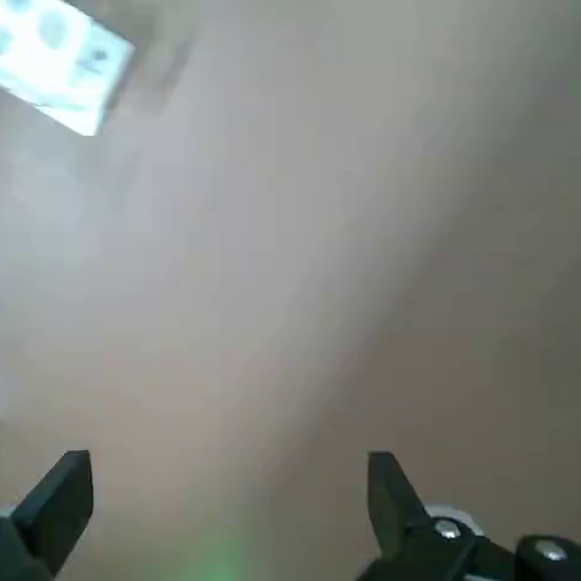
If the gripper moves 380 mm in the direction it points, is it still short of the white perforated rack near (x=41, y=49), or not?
no
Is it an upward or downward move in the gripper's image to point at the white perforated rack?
up
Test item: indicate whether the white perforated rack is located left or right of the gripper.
left
